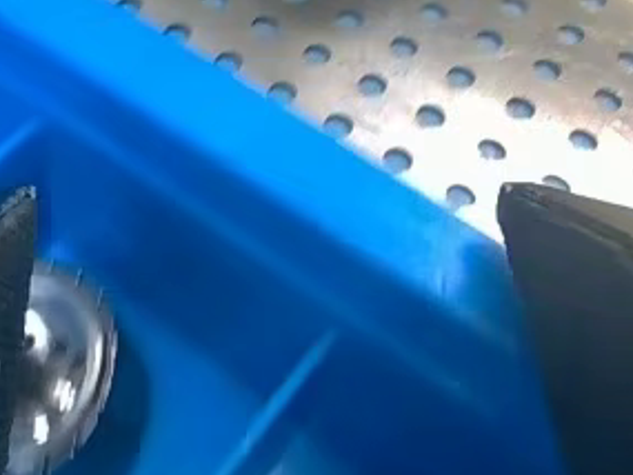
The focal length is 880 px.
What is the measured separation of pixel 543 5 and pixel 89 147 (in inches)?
5.48

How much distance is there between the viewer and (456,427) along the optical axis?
0.12 meters

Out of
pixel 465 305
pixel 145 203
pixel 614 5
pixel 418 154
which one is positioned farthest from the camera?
pixel 614 5

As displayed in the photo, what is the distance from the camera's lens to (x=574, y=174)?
19.5cm

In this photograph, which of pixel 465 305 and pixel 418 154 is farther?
pixel 418 154

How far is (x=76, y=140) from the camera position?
0.12 metres

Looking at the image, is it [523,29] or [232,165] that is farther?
[523,29]

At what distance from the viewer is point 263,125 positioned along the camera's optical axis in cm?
11.5

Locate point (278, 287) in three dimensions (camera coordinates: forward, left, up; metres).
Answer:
(0.120, 0.006, -0.007)

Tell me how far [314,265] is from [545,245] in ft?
0.10

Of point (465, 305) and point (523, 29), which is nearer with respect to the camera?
point (465, 305)

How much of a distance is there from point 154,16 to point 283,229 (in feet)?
0.36

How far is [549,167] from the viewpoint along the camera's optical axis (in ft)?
0.64

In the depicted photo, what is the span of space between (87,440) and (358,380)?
39 mm

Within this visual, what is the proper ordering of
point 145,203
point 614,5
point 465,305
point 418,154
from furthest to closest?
point 614,5, point 418,154, point 145,203, point 465,305

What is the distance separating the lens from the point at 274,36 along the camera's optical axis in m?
0.20

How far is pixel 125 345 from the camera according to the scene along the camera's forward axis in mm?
132

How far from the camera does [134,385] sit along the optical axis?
13.1 centimetres

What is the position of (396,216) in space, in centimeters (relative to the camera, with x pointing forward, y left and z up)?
(11.1, -0.9, 0.3)

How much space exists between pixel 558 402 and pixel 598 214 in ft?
0.07

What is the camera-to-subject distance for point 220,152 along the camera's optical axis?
0.368 feet

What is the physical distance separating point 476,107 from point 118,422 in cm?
11.4

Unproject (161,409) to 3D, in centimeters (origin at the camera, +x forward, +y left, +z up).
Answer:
(14.3, 2.6, -2.8)
